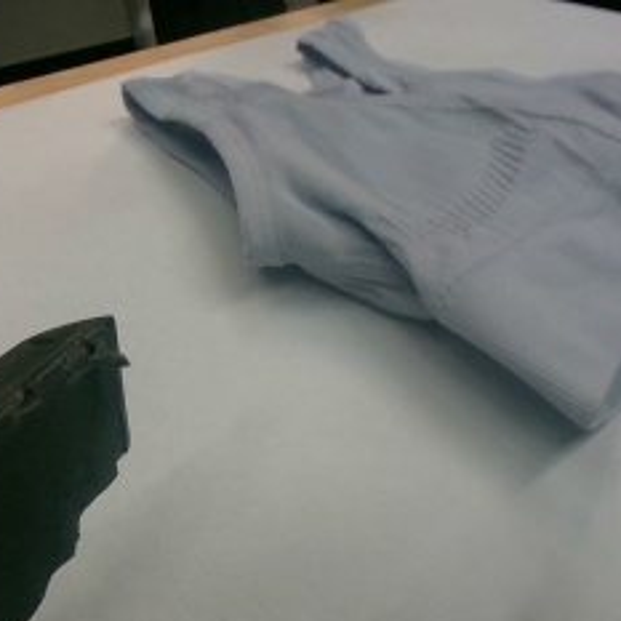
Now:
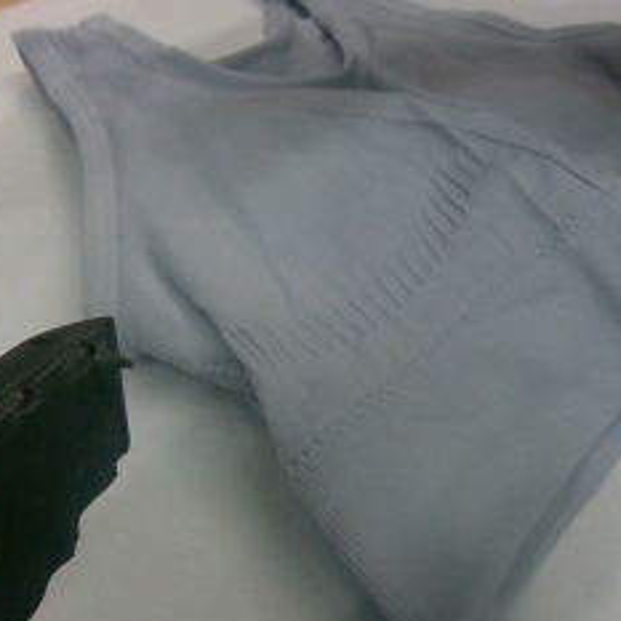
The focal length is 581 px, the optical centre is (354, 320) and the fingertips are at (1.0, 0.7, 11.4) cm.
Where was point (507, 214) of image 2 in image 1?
[554, 161]
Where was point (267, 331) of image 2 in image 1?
[399, 220]
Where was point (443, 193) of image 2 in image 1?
[501, 151]
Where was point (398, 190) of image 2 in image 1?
[467, 150]
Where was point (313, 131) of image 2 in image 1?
[392, 118]
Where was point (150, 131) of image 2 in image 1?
[267, 120]
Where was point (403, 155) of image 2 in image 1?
[465, 130]
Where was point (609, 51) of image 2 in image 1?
[594, 87]
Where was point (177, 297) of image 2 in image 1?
[318, 209]
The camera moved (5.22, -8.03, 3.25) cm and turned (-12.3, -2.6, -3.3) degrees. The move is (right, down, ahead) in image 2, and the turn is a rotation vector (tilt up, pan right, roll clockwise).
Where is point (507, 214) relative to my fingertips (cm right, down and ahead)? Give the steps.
In image 1: (554, 161)
Lens distortion: small
Without the rotation = (554, 161) rotated by (12.3, 2.6, 3.3) degrees = (617, 26)
Shift in y = 26 − 214 = -188 px
Pixels from centre = 26 − 320 = -294 px
Depth = (focal length × move down − pixels from centre × move ahead) / shift = (581 × (-8.03) − (-294) × 3.25) / (-188) = (-4665.43 − (-955.5)) / (-188) = -3709.93 / (-188) = 19.7 cm
Right of the camera = (x − centre x) × depth / focal length = (507 − 354) × 19.7 / 581 = 5.2 cm
Down from the camera = (y − centre y) × depth / focal length = (214 − 320) × 19.7 / 581 = -3.6 cm
From the fingertips = (right, down, depth) − fingertips = (5.2, -3.6, 19.7) − (1.0, 0.7, 11.4) = (4.2, -4.3, 8.3) cm
Between the fingers? no
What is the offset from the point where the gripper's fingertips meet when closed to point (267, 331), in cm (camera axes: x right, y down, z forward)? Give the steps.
In image 1: (399, 220)
Lens distortion: small
Without the rotation = (399, 220) rotated by (12.3, 2.6, 3.3) degrees = (439, 88)
Shift in y = 88 − 331 = -243 px
Pixels from centre = 88 − 320 = -232 px
Depth = (focal length × move down − pixels from centre × move ahead) / shift = (581 × (-8.03) − (-232) × 3.25) / (-243) = (-4665.43 − (-754)) / (-243) = -3911.43 / (-243) = 16.1 cm
Right of the camera = (x − centre x) × depth / focal length = (267 − 354) × 16.1 / 581 = -2.4 cm
Down from the camera = (y − centre y) × depth / focal length = (331 − 320) × 16.1 / 581 = 0.3 cm
From the fingertips = (right, down, depth) − fingertips = (-2.4, 0.3, 16.1) − (1.0, 0.7, 11.4) = (-3.4, -0.4, 4.7) cm
Between the fingers? no
